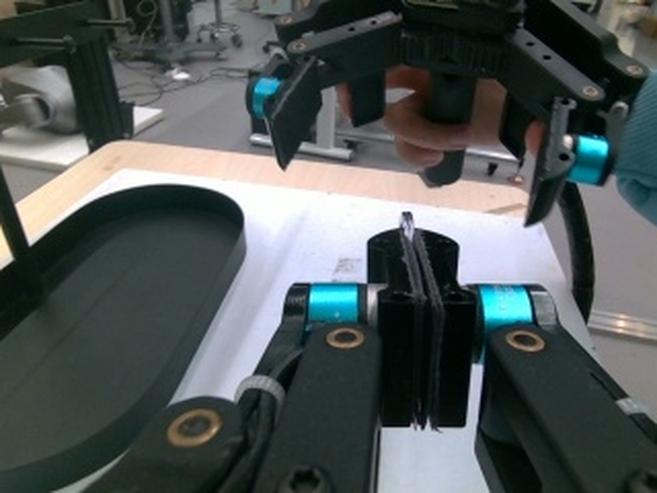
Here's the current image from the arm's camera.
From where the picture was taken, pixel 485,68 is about 179 mm away.
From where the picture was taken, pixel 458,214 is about 501 mm away.
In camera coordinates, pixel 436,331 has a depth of 81 mm.
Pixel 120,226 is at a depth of 448 mm.
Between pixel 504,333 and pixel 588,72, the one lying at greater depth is pixel 588,72.
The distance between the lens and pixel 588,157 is 137 mm.
